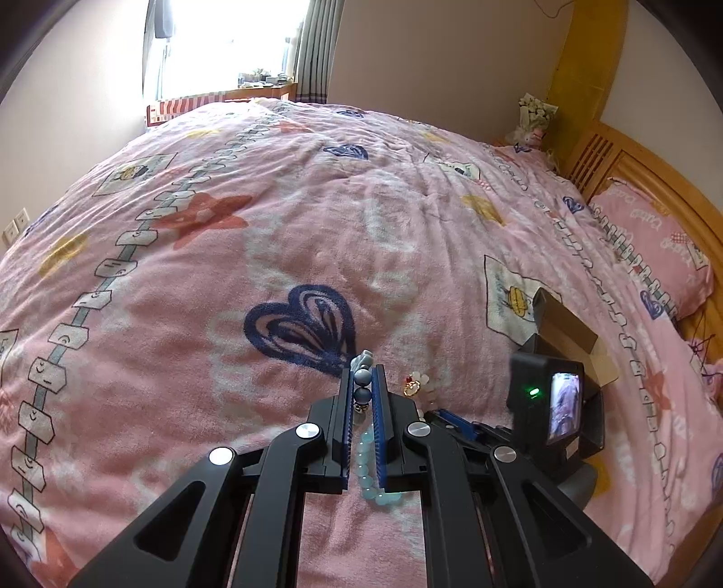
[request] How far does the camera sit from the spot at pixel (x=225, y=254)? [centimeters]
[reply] 32.1 centimeters from the camera.
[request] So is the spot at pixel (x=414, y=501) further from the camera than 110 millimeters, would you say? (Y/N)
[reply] Y
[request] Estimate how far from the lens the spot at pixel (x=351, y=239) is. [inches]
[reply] About 15.4 inches from the camera.
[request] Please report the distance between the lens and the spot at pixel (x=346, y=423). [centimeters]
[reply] 8.6 centimeters from the camera.
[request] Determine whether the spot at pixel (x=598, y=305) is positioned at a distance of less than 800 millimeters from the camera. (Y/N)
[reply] Y
